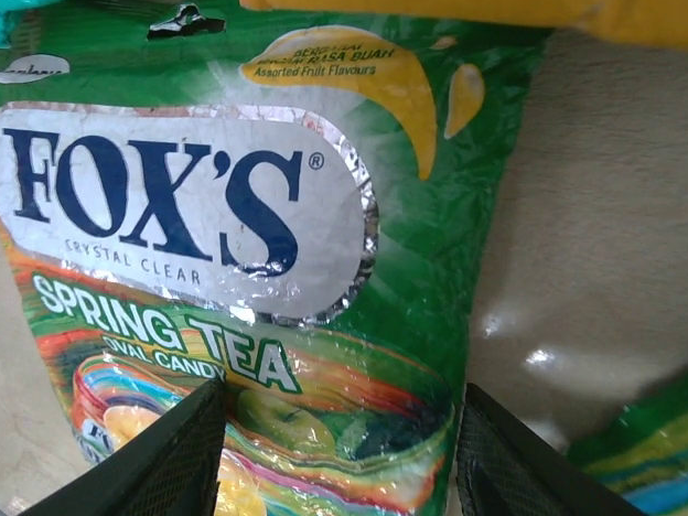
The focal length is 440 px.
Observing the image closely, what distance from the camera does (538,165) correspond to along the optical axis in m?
0.07

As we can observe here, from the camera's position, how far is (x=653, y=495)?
7.5cm

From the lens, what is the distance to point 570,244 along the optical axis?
0.247 ft

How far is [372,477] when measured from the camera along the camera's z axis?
0.09 m

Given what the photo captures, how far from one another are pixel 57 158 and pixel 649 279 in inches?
4.39

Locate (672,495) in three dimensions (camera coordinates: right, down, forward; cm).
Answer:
(5.5, 4.0, 7.4)

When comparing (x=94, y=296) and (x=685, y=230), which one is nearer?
(x=685, y=230)

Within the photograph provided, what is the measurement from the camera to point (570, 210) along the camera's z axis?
0.240 feet

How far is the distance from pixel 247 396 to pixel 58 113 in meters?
0.07

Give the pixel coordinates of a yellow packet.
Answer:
[484, 12]

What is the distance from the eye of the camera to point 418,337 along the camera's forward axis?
0.229 feet

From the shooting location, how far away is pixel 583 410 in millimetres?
86

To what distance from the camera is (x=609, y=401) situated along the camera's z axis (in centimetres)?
8.3

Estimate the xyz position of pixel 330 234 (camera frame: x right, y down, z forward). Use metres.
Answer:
(-0.002, -0.004, 0.066)

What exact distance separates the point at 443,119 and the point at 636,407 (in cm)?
6.5

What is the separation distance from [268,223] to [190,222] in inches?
0.61

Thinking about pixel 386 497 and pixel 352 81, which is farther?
pixel 386 497

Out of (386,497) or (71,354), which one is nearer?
(386,497)
